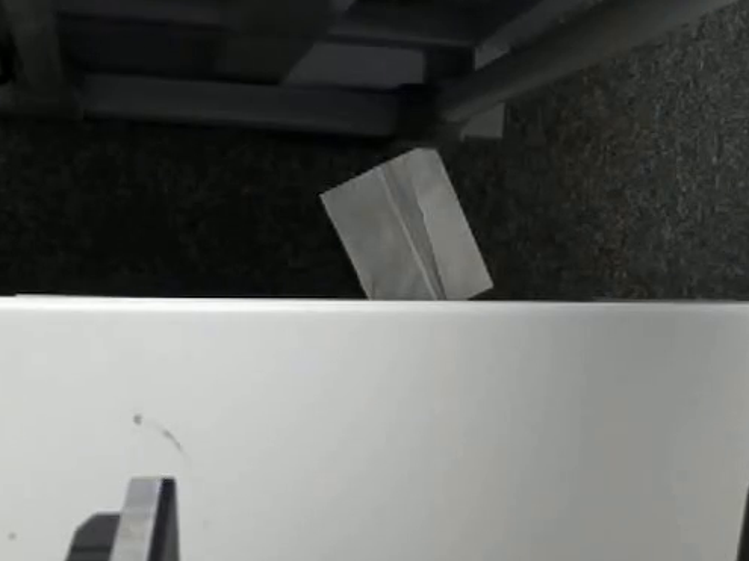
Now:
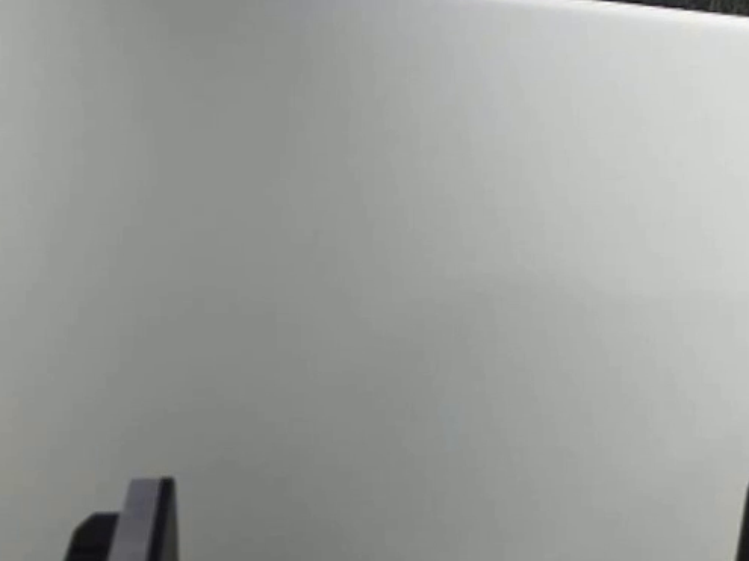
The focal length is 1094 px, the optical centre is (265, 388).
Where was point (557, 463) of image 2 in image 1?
out of view
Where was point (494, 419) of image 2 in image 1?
out of view
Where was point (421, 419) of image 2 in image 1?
out of view
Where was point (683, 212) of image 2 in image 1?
out of view
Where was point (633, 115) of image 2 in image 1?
out of view
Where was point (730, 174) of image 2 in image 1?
out of view
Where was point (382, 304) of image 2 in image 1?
out of view
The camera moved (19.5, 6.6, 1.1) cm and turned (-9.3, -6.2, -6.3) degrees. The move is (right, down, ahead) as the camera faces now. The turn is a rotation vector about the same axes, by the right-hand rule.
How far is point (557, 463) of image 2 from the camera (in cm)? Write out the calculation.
Same point in image 1: out of view, so can't triangulate
Estimated depth ≈ 37.4 cm
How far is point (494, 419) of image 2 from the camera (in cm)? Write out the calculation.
Same point in image 1: out of view, so can't triangulate
Estimated depth ≈ 36.9 cm
